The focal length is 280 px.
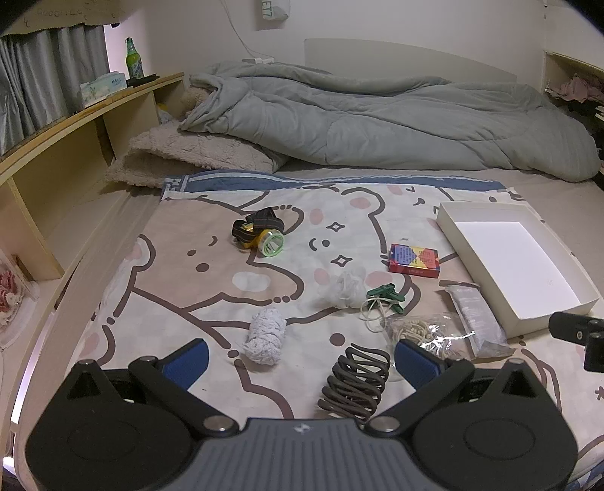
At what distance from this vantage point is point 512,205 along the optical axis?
20.93 inches

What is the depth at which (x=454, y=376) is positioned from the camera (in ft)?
0.254

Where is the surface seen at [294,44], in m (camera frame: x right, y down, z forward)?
(-0.031, -1.021, 0.936)

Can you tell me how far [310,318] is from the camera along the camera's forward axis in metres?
0.405

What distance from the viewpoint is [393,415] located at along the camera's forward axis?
0.207 feet

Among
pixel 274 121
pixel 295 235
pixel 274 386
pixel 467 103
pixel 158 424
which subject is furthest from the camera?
pixel 467 103

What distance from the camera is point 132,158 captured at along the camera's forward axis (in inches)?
26.08

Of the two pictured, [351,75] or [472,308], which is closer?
[472,308]

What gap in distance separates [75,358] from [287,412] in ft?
1.079

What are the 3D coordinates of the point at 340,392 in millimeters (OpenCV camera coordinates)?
(43, 127, 288)

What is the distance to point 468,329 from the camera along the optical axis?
0.348m

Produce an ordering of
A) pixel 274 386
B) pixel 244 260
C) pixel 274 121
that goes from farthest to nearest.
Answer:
pixel 274 121, pixel 244 260, pixel 274 386

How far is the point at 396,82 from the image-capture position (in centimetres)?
90.4

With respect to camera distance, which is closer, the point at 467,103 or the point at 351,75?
the point at 467,103

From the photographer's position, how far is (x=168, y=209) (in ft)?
1.948

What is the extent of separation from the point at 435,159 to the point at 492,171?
0.834 feet

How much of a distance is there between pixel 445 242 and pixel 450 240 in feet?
0.037

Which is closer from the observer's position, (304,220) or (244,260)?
(244,260)

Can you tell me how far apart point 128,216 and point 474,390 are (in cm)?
77.4

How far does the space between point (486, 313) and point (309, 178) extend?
23.18 inches

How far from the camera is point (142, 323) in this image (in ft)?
1.233

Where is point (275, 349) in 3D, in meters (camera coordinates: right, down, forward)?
(-0.032, 0.090, 0.335)

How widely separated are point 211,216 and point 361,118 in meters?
0.561
